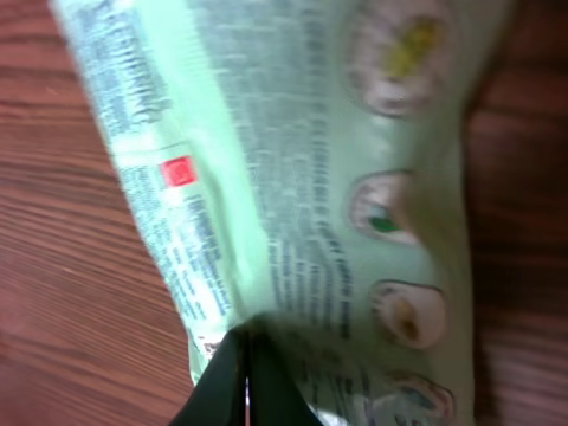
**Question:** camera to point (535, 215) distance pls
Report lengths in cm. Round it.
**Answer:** about 7 cm

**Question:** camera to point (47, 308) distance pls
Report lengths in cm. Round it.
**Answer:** about 17 cm

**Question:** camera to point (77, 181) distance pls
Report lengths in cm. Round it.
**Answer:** about 12 cm

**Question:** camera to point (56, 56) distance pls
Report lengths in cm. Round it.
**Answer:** about 10 cm

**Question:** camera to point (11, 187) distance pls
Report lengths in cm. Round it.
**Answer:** about 14 cm

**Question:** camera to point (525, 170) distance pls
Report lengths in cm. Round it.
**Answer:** about 7 cm

